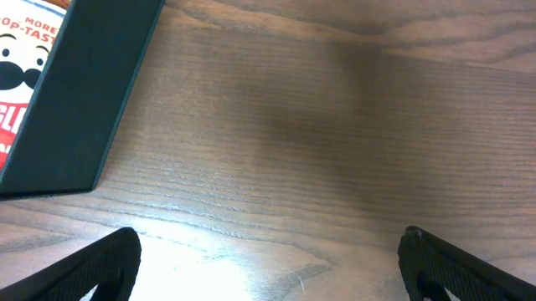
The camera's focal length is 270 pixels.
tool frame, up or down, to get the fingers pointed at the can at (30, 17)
Shift up.

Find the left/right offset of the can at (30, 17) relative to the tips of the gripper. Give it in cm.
For the can at (30, 17): 12.9 centimeters left.

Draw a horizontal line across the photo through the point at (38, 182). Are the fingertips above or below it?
The fingertips appear below the point at (38, 182) in the photo.

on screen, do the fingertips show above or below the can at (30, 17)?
The fingertips appear below the can at (30, 17) in the picture.

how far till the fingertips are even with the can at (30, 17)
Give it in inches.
3.6 inches.

